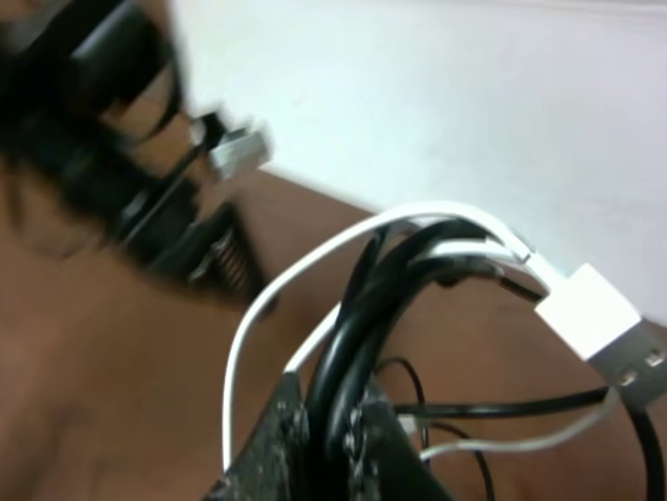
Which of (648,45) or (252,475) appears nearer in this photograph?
(252,475)

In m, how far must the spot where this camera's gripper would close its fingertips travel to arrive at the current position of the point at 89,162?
0.235

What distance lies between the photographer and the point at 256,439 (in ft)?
0.214

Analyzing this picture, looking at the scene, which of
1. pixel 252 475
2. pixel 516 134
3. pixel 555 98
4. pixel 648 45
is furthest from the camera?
pixel 516 134

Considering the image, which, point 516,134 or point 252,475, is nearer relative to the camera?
point 252,475

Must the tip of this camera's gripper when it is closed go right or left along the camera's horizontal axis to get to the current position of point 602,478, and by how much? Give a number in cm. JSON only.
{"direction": "right", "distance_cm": 26.0}

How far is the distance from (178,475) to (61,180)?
310 millimetres

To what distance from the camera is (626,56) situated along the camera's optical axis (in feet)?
1.617

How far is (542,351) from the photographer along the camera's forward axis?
1.839 feet

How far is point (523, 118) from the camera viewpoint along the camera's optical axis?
0.588m

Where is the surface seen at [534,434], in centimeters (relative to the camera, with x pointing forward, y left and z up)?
(47.1, -20.6, -18.9)

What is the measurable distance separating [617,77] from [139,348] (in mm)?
640

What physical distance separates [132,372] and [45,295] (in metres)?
0.219

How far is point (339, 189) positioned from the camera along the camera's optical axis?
2.793 ft

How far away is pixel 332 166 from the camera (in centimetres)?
83.8

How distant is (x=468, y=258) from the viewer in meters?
0.103

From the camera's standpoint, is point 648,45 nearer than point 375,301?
No

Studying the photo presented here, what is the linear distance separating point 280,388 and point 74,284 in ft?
2.226

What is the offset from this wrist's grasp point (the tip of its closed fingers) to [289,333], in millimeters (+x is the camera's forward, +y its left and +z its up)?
(483, 53, -71)

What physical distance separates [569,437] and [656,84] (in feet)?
1.251

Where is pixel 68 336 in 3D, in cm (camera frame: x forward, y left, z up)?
(56.9, 34.4, -11.1)

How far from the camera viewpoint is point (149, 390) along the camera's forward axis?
0.505 metres

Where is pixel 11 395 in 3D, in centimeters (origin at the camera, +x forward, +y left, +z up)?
(49.6, 36.7, -16.6)

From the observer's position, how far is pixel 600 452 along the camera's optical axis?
45.7 cm

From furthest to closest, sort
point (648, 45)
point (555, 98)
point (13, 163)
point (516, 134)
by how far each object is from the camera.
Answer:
point (516, 134), point (555, 98), point (648, 45), point (13, 163)

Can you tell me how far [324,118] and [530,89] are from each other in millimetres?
349

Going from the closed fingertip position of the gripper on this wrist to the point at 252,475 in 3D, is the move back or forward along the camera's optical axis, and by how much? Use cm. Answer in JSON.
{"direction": "back", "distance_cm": 3.8}
